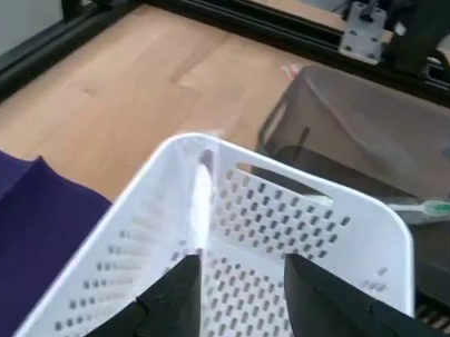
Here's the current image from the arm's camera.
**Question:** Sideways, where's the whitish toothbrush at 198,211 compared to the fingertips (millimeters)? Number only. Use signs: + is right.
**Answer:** -15

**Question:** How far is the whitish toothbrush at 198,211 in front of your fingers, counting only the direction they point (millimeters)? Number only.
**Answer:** 92

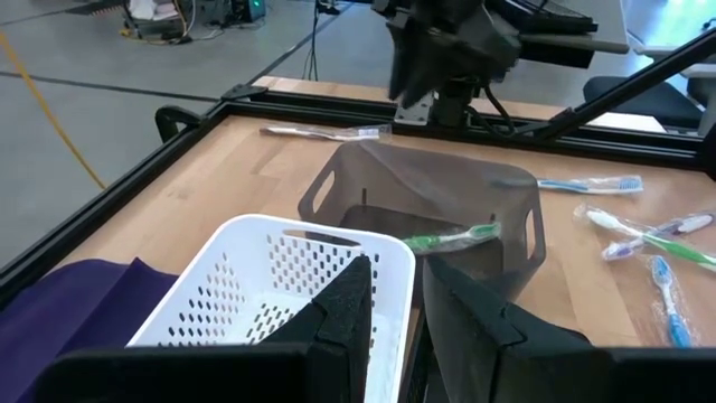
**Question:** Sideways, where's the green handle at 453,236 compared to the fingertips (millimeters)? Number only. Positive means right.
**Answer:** +84

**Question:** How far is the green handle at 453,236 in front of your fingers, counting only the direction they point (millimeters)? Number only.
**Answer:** 242

